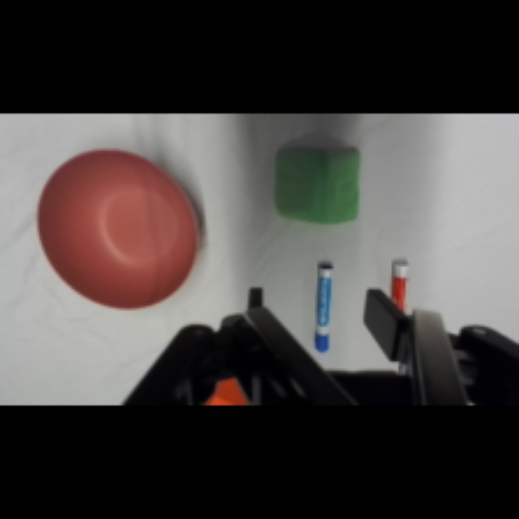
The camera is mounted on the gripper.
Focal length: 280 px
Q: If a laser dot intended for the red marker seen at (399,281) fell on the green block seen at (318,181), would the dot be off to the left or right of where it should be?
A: Left
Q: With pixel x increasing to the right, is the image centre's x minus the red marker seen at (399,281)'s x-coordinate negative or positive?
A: Negative
